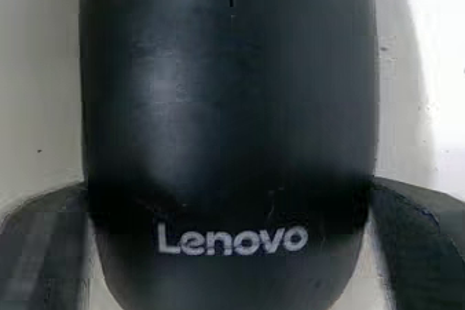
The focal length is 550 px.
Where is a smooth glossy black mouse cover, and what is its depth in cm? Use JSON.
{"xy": [229, 44], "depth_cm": 8.9}
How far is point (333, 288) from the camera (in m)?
0.098
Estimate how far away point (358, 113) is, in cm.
9.7
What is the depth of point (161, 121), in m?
0.089
